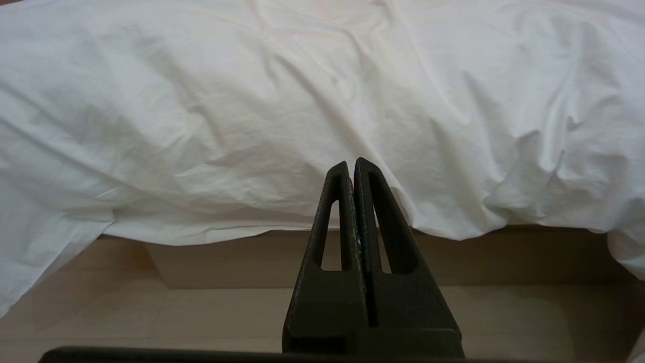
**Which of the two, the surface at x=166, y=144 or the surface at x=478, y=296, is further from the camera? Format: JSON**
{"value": "surface at x=478, y=296"}

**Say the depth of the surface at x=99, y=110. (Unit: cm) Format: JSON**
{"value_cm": 42.2}

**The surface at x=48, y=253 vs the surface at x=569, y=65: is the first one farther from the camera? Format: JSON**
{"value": true}

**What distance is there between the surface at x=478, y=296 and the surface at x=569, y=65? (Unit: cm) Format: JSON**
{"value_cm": 57.9}

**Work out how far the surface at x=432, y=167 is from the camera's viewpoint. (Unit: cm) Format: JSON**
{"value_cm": 43.3}

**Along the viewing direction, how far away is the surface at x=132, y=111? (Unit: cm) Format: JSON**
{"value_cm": 42.5}

